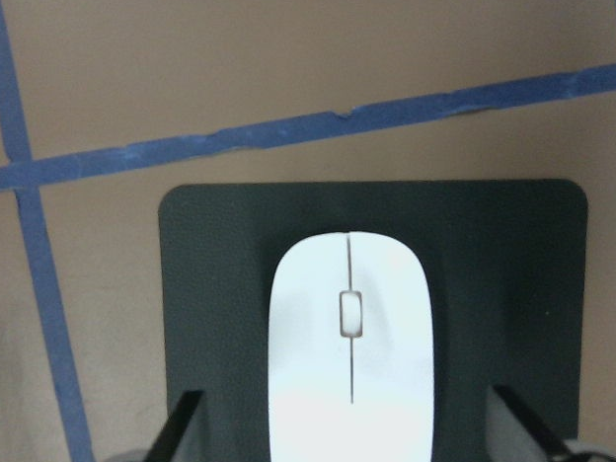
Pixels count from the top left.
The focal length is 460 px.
**Question:** What depth does the camera see the mouse at x=349, y=360 at?
**Answer:** About 17.3 centimeters.

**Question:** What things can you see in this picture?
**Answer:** I can see a white computer mouse, a dark mouse pad, strips of blue tape and the dark tips of a gripper.

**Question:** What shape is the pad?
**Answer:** It looks like a rectangle with rounded corners.

**Question:** Quick one: depth of the point at x=480, y=356?
**Answer:** About 18.0 centimeters.

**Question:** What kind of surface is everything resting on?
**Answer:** It's a plain brownish surface, like a tabletop.

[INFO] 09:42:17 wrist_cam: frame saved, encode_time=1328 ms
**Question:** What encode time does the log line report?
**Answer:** 1328 ms

